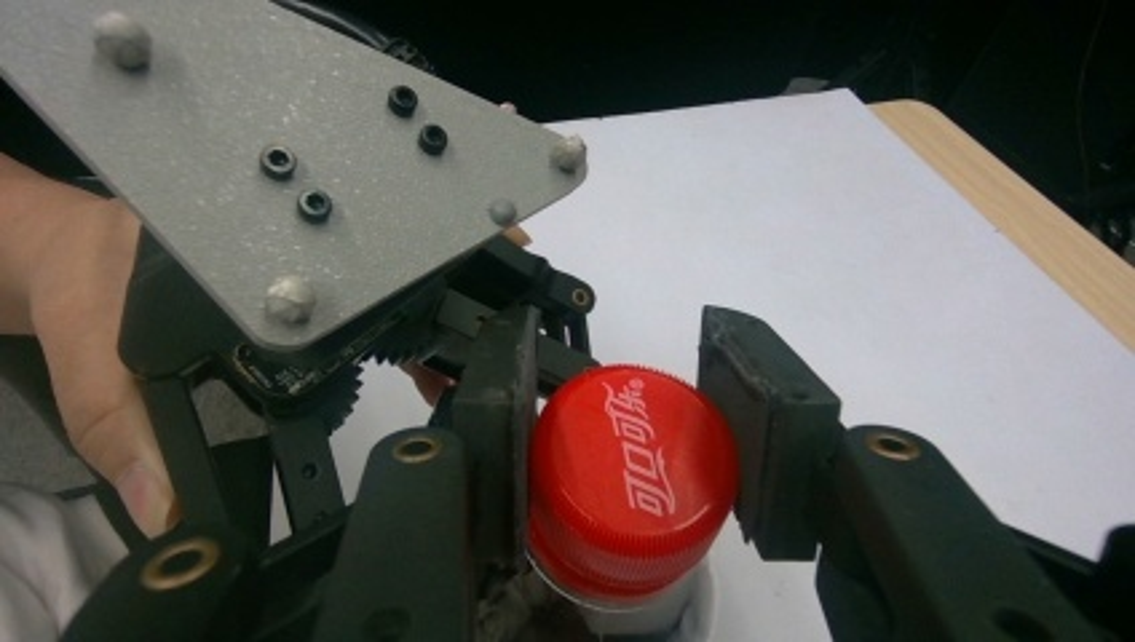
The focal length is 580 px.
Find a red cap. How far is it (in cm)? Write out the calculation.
Pixel: (630, 482)
Endpoints: (530, 479), (736, 489)
Size in the image = sqrt((736 - 530)^2 + (489 - 479)^2) = 206 px
Actual size: about 2.8 cm
Distance from the camera = focal length * actual size / size in the image = 580 * 2.8 / 206 = 7.9 cm
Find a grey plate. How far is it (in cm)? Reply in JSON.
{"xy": [287, 161], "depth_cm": 7.8}
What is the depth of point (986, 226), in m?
0.420
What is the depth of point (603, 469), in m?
0.077
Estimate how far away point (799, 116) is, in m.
0.502
